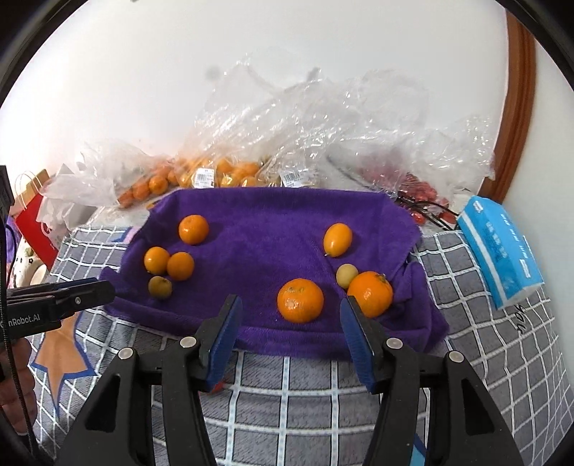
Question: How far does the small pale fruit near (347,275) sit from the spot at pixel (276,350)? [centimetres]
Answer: Roughly 10 centimetres.

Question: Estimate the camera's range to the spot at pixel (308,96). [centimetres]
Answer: Estimated at 30 centimetres.

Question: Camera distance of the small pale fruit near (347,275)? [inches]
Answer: 8 inches from the camera.

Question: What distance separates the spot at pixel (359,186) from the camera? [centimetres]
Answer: Maybe 31 centimetres.

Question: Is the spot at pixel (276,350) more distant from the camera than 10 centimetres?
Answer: Yes.

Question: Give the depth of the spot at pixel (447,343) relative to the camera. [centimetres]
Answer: I'd say 17 centimetres.

